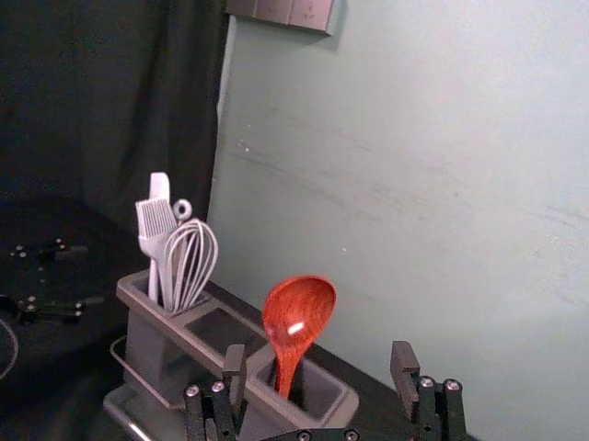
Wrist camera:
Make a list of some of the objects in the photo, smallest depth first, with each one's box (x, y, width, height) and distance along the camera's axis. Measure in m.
red wooden spoon: [262, 276, 75, 123], 0.293 m
gray utensil holder: [111, 271, 248, 168], 0.331 m
white spatula: [148, 172, 22, 131], 0.342 m
white whisk: [160, 219, 58, 93], 0.343 m

